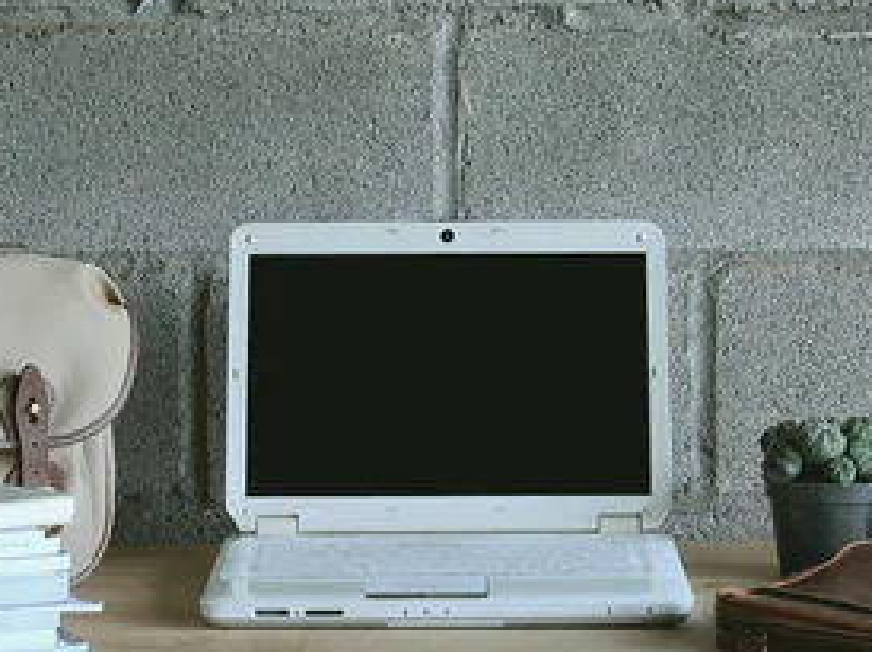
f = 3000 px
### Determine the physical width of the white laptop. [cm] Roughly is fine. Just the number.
30

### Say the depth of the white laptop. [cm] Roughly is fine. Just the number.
202

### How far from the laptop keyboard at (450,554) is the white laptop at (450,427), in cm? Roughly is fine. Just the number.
10

